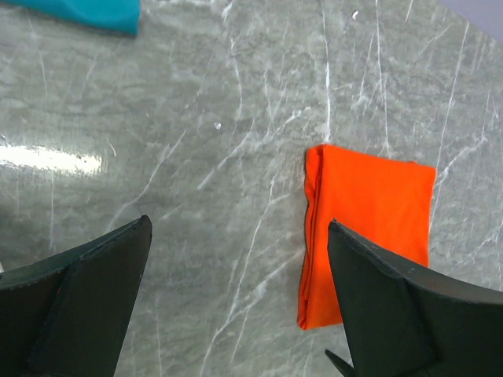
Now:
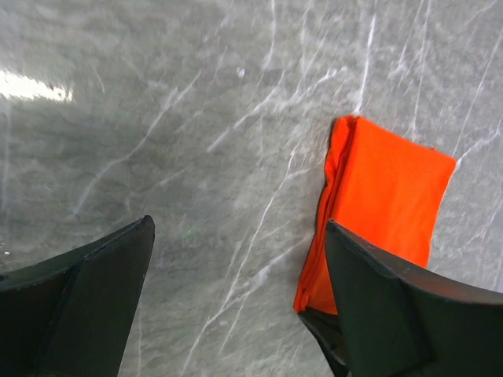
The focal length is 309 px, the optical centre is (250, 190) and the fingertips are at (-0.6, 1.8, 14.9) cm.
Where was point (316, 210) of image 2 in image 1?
[303, 228]
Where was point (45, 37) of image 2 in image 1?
[73, 125]
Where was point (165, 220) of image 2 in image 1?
[170, 246]
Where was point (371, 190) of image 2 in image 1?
[349, 204]
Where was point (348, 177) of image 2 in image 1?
[324, 194]
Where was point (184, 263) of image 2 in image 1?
[189, 281]
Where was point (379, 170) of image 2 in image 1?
[353, 186]
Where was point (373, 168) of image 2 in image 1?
[347, 185]
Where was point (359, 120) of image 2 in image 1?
[325, 147]
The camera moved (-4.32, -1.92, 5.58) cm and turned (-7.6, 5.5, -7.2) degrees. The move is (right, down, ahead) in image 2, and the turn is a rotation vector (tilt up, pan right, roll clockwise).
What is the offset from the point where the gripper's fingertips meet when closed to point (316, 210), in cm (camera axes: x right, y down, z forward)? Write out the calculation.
Match in image 1: (303, 228)
Lens distortion: small
Without the rotation = (303, 228) rotated by (7.6, -5.5, 7.2) degrees = (270, 191)
Shift in x = 270 - 316 = -46 px
Pixels from centre = 270 - 250 = 20 px
Depth = (focal length * move right - pixels from centre * move ahead) / shift = (309 * (-4.32) - 20 * 5.58) / (-46) = (-1334.88 - 111.6) / (-46) = -1446.48 / (-46) = 31.4 cm
Right of the camera = (x - centre x) * depth / focal length = (316 - 250) * 31.4 / 309 = 6.7 cm
Down from the camera = (y - centre y) * depth / focal length = (210 - 190) * 31.4 / 309 = 2.0 cm
From the fingertips = (right, down, depth) - fingertips = (6.7, 2.0, 31.4) - (-0.6, 1.8, 14.9) = (7.3, 0.2, 16.5) cm
Between the fingers? no
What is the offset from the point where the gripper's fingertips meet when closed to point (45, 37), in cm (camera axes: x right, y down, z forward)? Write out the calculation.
Match in image 1: (73, 125)
Lens distortion: small
Without the rotation = (73, 125) rotated by (7.6, -5.5, 7.2) degrees = (36, 49)
Shift in y = 49 - 37 = 12 px
Pixels from centre = 49 - 190 = -141 px
Depth = (focal length * move down - pixels from centre * move ahead) / shift = (309 * (-1.92) - (-141) * 5.58) / 12 = (-593.28 - (-786.78)) / 12 = 193.5 / 12 = 16.1 cm
Right of the camera ~ -10.8 cm
Down from the camera ~ -8.1 cm
From the fingertips = (right, down, depth) - fingertips = (-10.8, -8.1, 16.1) - (-0.6, 1.8, 14.9) = (-10.2, -9.9, 1.2) cm
Between the fingers? no
